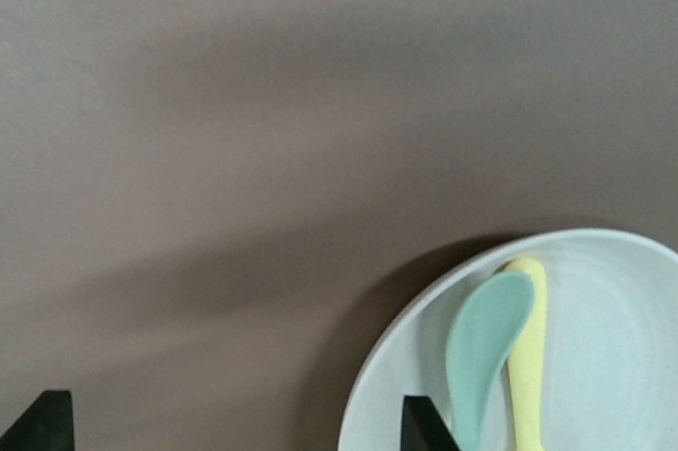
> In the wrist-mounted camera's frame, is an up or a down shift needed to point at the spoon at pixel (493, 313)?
Up.
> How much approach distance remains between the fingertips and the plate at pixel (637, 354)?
About 111 mm.
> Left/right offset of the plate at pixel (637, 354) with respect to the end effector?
Right: 192 mm.
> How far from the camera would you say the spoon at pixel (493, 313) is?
About 242 mm.
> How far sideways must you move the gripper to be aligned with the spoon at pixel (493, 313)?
Right: 106 mm.
